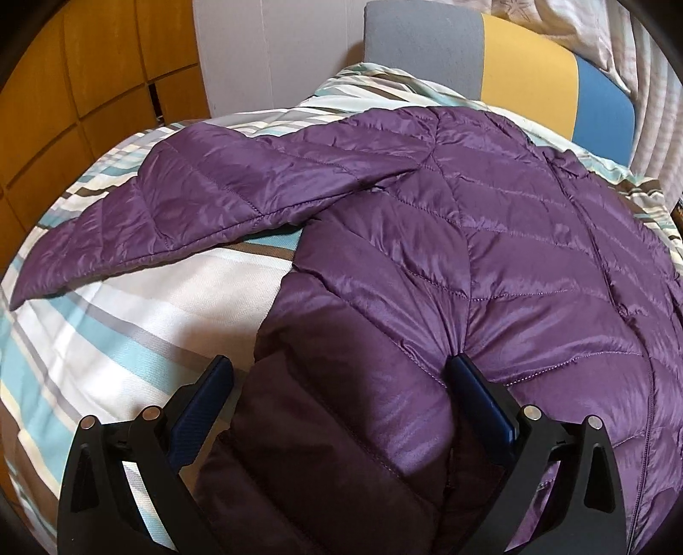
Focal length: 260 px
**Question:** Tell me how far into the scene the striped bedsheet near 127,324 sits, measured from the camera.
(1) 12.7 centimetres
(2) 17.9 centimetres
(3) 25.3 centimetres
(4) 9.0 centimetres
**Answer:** (1)

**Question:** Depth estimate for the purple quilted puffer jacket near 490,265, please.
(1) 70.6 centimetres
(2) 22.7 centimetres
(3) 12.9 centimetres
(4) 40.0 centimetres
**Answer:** (3)

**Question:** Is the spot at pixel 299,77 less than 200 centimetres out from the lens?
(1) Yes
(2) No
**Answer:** (1)

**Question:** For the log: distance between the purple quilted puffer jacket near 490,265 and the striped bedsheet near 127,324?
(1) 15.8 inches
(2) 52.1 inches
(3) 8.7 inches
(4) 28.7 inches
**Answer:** (3)

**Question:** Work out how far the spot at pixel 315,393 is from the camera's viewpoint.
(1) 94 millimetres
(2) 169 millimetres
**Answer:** (1)

